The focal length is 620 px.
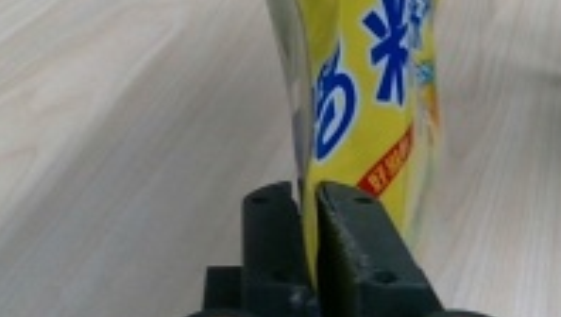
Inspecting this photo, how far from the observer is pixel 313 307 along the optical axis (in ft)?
0.27

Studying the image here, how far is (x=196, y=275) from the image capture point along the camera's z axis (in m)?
0.22

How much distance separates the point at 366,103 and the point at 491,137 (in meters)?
0.20

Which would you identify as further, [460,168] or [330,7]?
[460,168]

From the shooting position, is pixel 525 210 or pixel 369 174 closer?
pixel 369 174

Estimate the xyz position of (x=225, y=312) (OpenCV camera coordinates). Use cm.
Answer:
(-0.7, 1.9, 7.5)

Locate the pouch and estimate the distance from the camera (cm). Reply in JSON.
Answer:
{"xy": [358, 41], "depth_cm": 12.5}

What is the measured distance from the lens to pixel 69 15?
1.038 feet

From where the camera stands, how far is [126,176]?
247 mm

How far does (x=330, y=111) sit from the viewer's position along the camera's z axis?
0.400ft

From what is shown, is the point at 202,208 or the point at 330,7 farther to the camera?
the point at 202,208

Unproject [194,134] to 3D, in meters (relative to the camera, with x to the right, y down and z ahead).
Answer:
(-0.039, -0.010, 0.274)

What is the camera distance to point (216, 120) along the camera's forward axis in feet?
0.93

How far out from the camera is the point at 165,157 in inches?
10.26

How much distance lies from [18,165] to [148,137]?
0.06m

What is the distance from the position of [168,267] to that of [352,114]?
11.8cm

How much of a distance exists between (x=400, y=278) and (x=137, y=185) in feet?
0.60

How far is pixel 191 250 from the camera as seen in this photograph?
22.9 cm
